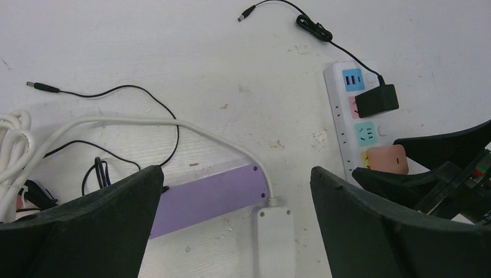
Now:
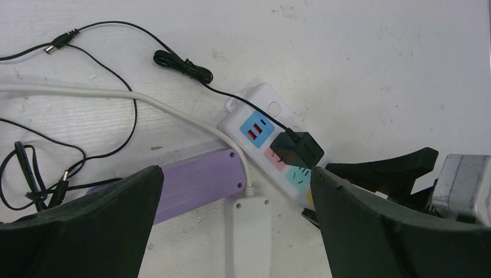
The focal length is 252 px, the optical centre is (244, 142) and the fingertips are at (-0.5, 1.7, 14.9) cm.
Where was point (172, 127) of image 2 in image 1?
[207, 148]
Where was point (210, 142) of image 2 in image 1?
[238, 160]
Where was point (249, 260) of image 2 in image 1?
[274, 266]
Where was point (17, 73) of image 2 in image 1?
[99, 110]
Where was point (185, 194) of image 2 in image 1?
[212, 202]
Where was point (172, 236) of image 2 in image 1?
[206, 241]
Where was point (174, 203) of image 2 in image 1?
[201, 210]
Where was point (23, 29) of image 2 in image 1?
[105, 80]
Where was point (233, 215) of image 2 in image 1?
[257, 223]
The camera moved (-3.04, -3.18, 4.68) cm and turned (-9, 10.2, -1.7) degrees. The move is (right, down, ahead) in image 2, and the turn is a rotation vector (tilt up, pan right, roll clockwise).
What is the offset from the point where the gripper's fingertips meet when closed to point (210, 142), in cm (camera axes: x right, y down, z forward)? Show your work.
Match in image 1: (238, 160)
Lens distortion: small
With the camera's turn undone = (238, 160) rotated by (9, -10.2, 1.7) degrees = (192, 119)
Parallax in y = 119 - 142 = -23 px
Pixels from centre = 119 - 142 = -23 px
Depth = (focal length * move down - pixels from centre * move ahead) / parallax = (252 * (-3.18) - (-23) * 4.68) / (-23) = (-801.36 - (-107.64)) / (-23) = -693.72 / (-23) = 30.2 cm
Right of the camera = (x - centre x) * depth / focal length = (210 - 244) * 30.2 / 252 = -4.1 cm
Down from the camera = (y - centre y) * depth / focal length = (142 - 142) * 30.2 / 252 = 0.0 cm
Offset = (right, down, depth) - fingertips = (-4.1, 0.0, 30.2) - (-0.5, 1.7, 14.9) = (-3.6, -1.7, 15.3) cm
Between the fingers? no
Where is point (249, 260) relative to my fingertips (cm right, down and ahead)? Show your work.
Match in image 1: (274, 266)
Lens distortion: small
With the camera's turn undone = (274, 266) rotated by (9, -10.2, 1.7) degrees = (226, 220)
Parallax in y = 220 - 260 = -40 px
Pixels from centre = 220 - 142 = 78 px
Depth = (focal length * move down - pixels from centre * move ahead) / parallax = (252 * (-3.18) - 78 * 4.68) / (-40) = (-801.36 - 365.04) / (-40) = -1166.4 / (-40) = 29.2 cm
Right of the camera ≈ 0.7 cm
Down from the camera ≈ 13.8 cm
Offset = (right, down, depth) - fingertips = (0.7, 13.8, 29.2) - (-0.5, 1.7, 14.9) = (1.2, 12.1, 14.3) cm
Between the fingers? no
